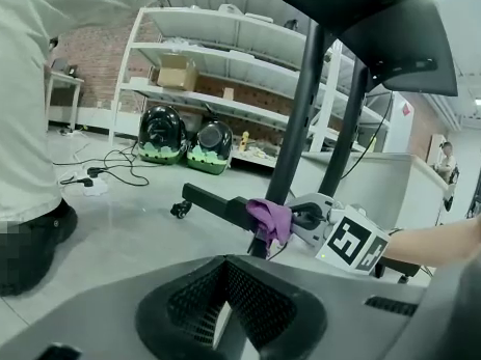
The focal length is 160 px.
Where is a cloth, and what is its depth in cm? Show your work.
Position in the image: (275, 218)
Edges: (264, 199), (284, 243)
Apparent size = sqrt((284 - 264)^2 + (243 - 199)^2) = 48 px
Actual size: about 9.5 cm
Depth = focal length * actual size / apparent size = 160 * 9.5 / 48 = 31.7 cm
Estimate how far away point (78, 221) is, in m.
0.35
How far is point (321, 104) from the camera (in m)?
1.61
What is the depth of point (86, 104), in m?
1.78
